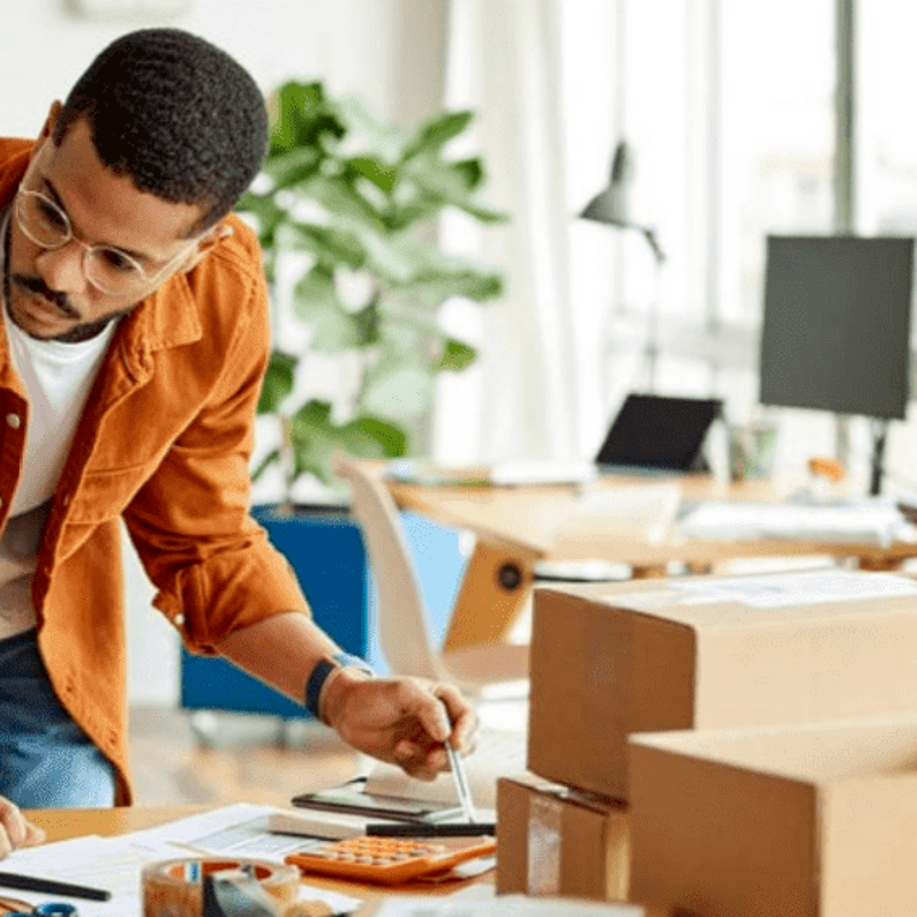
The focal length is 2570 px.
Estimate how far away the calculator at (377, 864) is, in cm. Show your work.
Endpoints: (289, 854), (485, 857)
Real size ≈ 15.1 cm
Size in the image = √((485 - 289)² + (857 - 854)²) = 196 px
Distance from the camera = focal length · real size / size in the image = 2570 · 15.1 / 196 = 198.0 cm
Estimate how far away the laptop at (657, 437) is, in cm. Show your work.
Endpoints: (594, 460), (721, 403)
Real size ≈ 28.2 cm
Size in the image = √((721 - 594)² + (460 - 403)²) = 139 px
Distance from the camera = focal length · real size / size in the image = 2570 · 28.2 / 139 = 521.4 cm
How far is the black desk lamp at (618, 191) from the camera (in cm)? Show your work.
Endpoints: (581, 209), (666, 259)
Real size ≈ 18.9 cm
Size in the image = √((666 - 581)² + (259 - 209)²) = 99 px
Distance from the camera = focal length · real size / size in the image = 2570 · 18.9 / 99 = 490.6 cm
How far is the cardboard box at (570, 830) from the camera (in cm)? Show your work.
Endpoints: (497, 835), (629, 835)
Real size ≈ 8.7 cm
Size in the image = 629 - 497 = 132 px
Distance from the camera = focal length · real size / size in the image = 2570 · 8.7 / 132 = 169.4 cm
